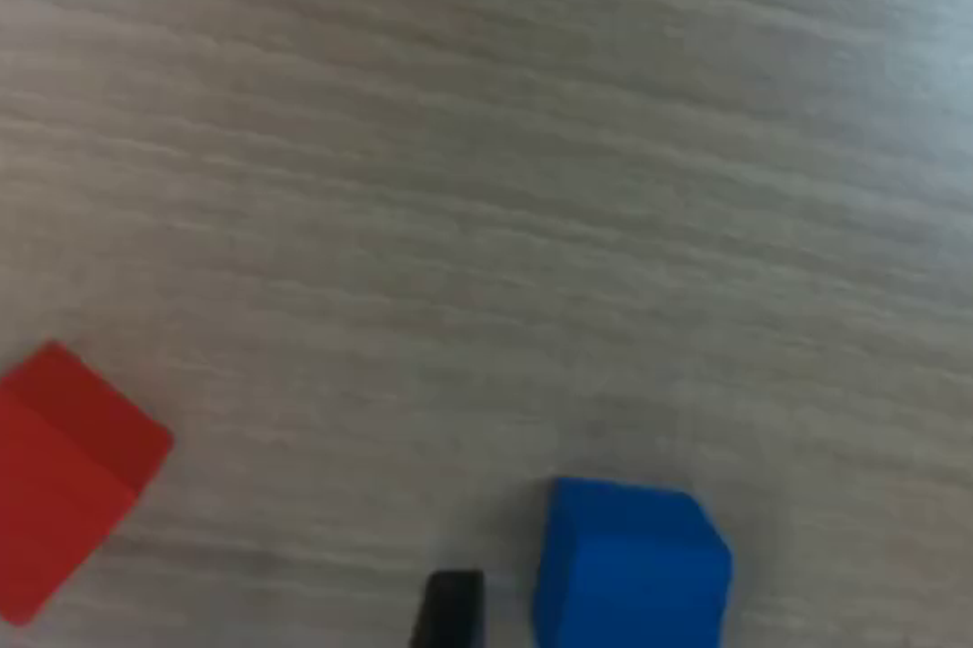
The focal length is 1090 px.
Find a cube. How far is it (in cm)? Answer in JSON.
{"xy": [634, 573], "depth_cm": 16.6}
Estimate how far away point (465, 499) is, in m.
0.187
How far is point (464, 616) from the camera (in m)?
0.135
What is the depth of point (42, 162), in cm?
17.1
